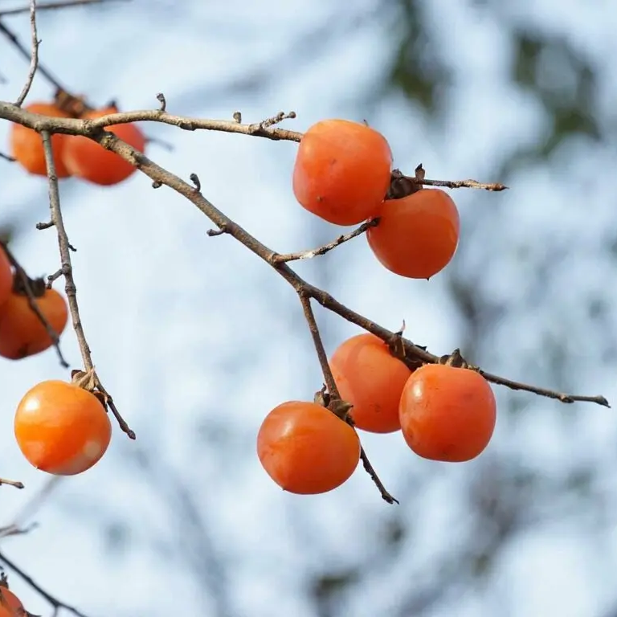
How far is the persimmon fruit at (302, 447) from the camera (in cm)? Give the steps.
Opposite edges: (256, 447), (360, 447)
Physical size ≈ 5.7 cm
Apparent size = 360 - 256 = 104 px
Focal length ≈ 4280 px
Distance from the camera = focal length × physical size / apparent size = 4280 × 5.7 / 104 = 234.6 cm
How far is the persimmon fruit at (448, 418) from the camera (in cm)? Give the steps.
Opposite edges: (445, 364), (445, 462)
Physical size ≈ 5.4 cm
Apparent size = 462 - 364 = 98 px
Distance from the camera = focal length × physical size / apparent size = 4280 × 5.4 / 98 = 235.8 cm
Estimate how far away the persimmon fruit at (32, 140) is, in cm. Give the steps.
Opposite edges: (41, 102), (41, 176)
Physical size ≈ 4.7 cm
Apparent size = 176 - 102 = 74 px
Distance from the camera = focal length × physical size / apparent size = 4280 × 4.7 / 74 = 271.8 cm
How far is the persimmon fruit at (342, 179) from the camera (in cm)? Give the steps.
Opposite edges: (343, 119), (343, 226)
Physical size ≈ 5.8 cm
Apparent size = 226 - 119 = 107 px
Distance from the camera = focal length × physical size / apparent size = 4280 × 5.8 / 107 = 232.0 cm
